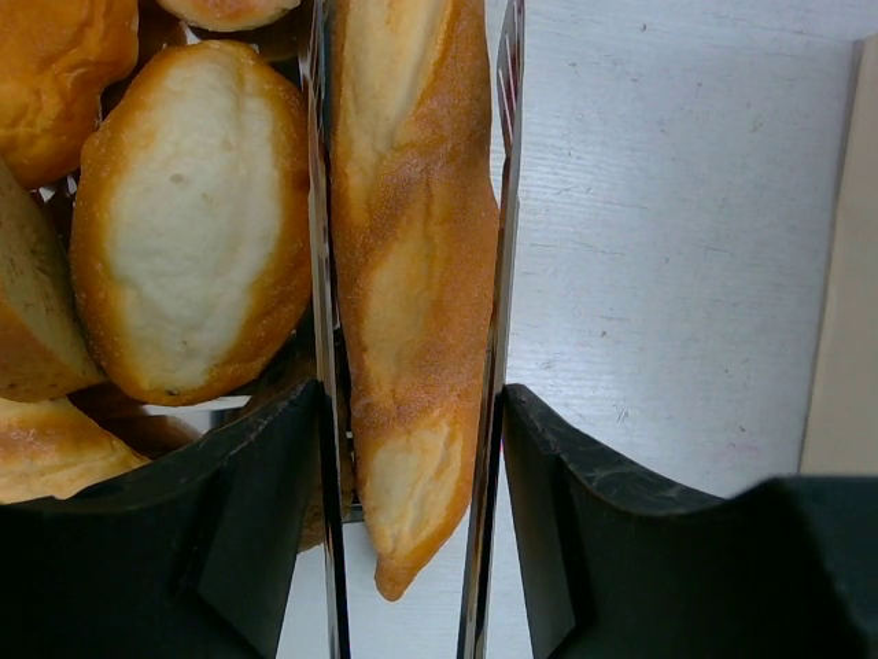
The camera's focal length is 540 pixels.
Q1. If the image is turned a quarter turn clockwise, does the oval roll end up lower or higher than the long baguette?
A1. higher

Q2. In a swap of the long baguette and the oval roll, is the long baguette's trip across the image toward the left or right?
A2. left

